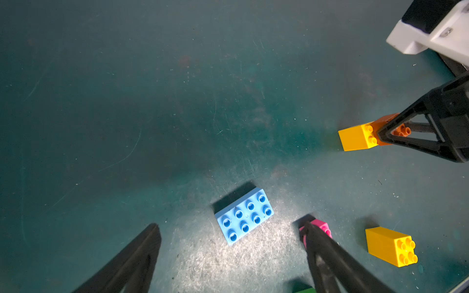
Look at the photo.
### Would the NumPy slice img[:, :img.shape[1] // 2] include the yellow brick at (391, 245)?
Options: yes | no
no

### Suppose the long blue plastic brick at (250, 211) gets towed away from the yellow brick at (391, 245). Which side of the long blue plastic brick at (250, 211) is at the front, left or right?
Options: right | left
left

